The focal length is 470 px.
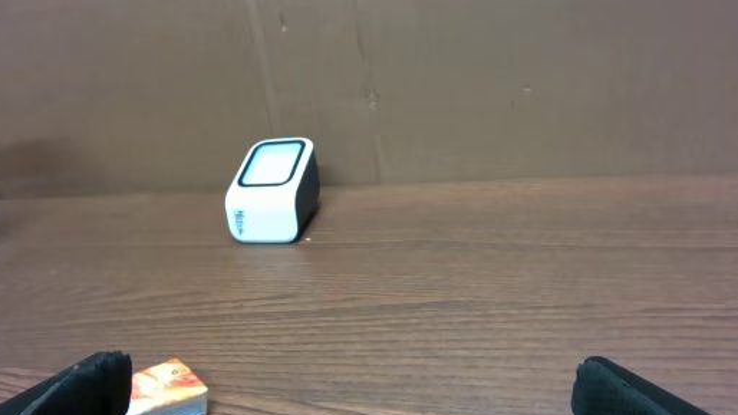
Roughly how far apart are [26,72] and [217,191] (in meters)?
0.36

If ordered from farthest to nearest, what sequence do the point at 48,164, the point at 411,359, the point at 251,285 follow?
the point at 48,164 > the point at 251,285 > the point at 411,359

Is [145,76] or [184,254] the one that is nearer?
[184,254]

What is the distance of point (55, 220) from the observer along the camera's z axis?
70.9 cm

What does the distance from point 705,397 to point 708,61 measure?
1.244 ft

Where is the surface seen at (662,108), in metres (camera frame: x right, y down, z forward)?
(0.331, -0.112, 0.533)

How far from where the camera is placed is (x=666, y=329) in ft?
1.12

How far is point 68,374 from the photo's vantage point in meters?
0.08

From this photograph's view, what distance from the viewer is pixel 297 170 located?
1.783ft

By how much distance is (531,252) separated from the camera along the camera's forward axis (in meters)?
0.46

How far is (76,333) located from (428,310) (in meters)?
0.33

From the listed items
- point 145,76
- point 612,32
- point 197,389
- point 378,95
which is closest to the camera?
point 197,389

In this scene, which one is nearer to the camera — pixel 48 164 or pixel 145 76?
pixel 145 76

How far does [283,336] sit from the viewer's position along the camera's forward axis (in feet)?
1.28

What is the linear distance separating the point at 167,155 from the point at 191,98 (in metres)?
0.11

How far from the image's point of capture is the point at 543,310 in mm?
376

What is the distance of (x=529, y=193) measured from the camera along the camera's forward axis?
568 mm

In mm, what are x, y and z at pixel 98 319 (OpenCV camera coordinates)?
(-268, 111, 449)

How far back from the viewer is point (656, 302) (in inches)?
14.48

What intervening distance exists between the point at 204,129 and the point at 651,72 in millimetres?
581

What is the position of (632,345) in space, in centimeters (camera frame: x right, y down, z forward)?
(18.5, 9.7, 33.2)

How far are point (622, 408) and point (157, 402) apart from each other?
0.997 ft

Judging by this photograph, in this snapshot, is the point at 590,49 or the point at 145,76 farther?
the point at 145,76
